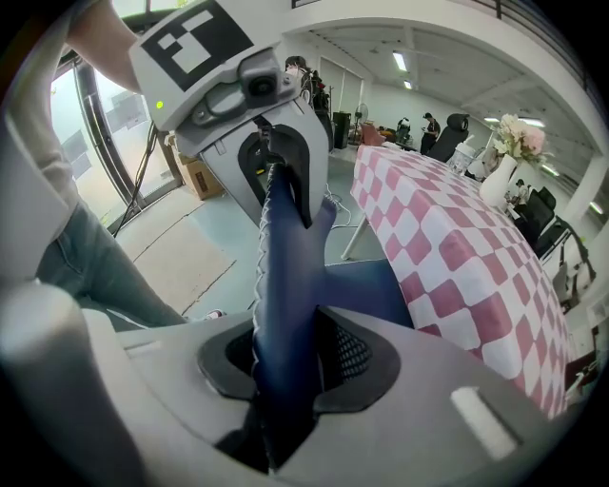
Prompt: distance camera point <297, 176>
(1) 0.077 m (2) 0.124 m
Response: 2

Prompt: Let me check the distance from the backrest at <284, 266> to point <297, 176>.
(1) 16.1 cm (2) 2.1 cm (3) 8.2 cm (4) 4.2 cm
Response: 3

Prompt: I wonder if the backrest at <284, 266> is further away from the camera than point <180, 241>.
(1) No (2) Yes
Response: 1

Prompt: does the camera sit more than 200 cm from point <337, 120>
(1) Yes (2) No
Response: 1

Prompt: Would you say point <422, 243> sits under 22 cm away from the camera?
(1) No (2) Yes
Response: 1

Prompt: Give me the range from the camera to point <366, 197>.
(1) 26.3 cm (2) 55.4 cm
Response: 2

